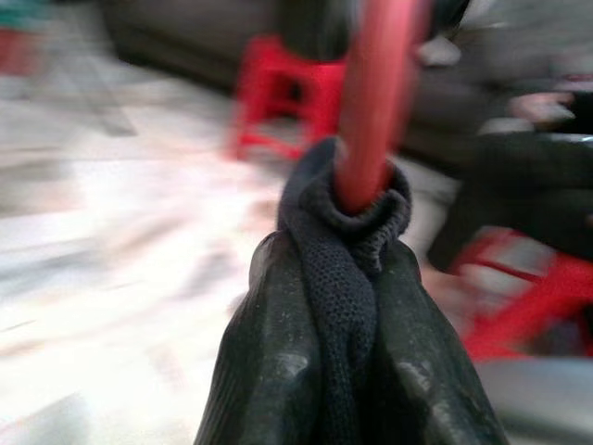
Out of the surface at (69,287) and the surface at (289,271), which is closer in?
The surface at (289,271)
The surface at (161,336) and the surface at (89,211): which is further from the camera?
The surface at (89,211)
How far back from the lens is the surface at (44,273)? A rough figure will do.
90 cm
How far into the scene is the surface at (458,215), counting from the camera? A rough figure will do.
91 cm
What is the depth value of the surface at (76,365)? A rough figure will do.
80 cm
Find the distance between the surface at (76,365) and the surface at (69,287). A rough figure will do.
19 cm
What is the direct line distance between the surface at (44,273) and the surface at (161,336)? A rough figure will do.
33 cm
